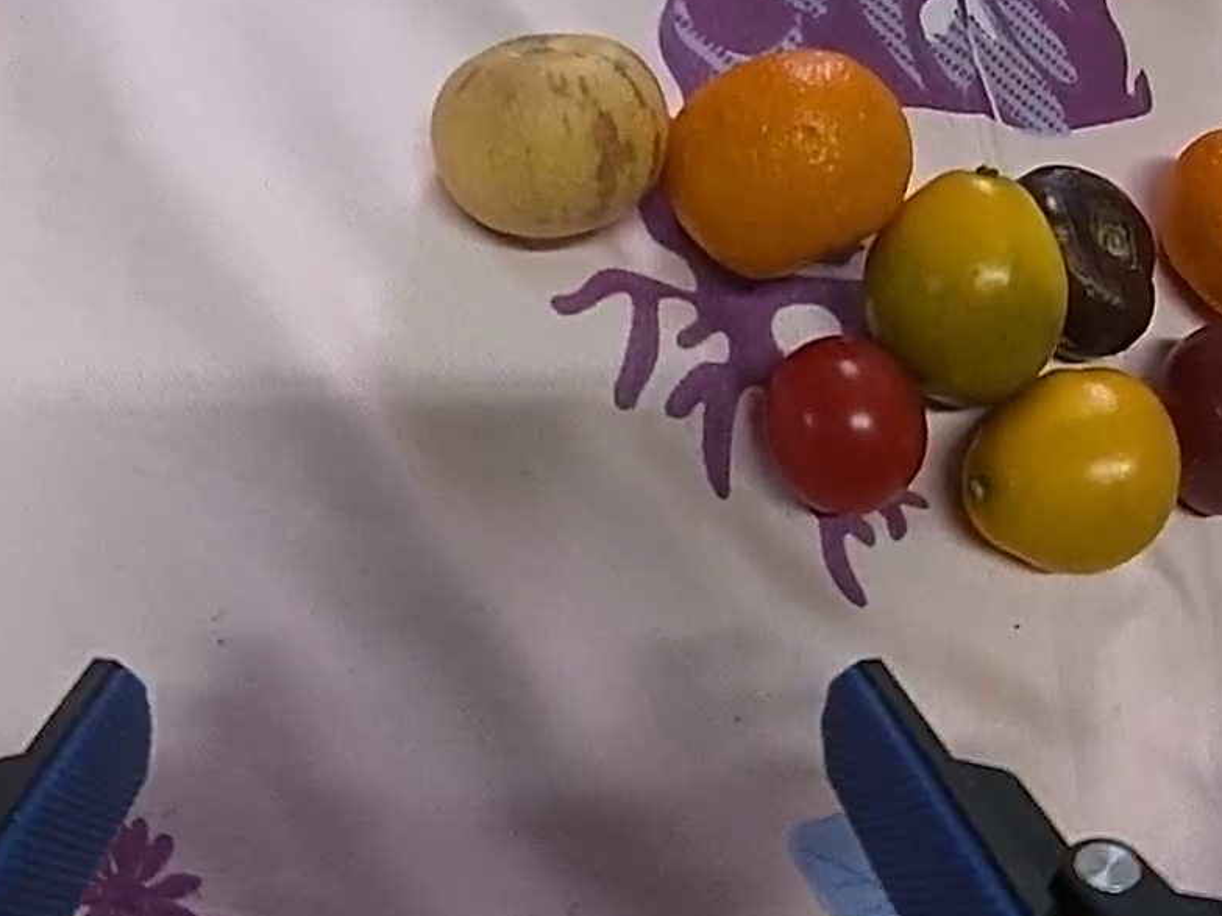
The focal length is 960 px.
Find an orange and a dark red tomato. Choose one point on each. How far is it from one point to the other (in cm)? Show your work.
Orange: pixel (790, 159), depth: about 14.8 cm
Dark red tomato: pixel (841, 420), depth: about 15.0 cm
Gap in the image plane: about 4.3 cm
Depth gap = 15.0 - 14.8 = 0.2 cm
Total distance = sqrt(gap in the image plane^2 + depth gap^2) = sqrt(4.3^2 + 0.2^2) = 4.3 cm
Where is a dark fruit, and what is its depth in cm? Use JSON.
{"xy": [1110, 258], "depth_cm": 16.2}
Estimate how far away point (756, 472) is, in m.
0.167
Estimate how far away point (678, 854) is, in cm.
14.7
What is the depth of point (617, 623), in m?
0.159
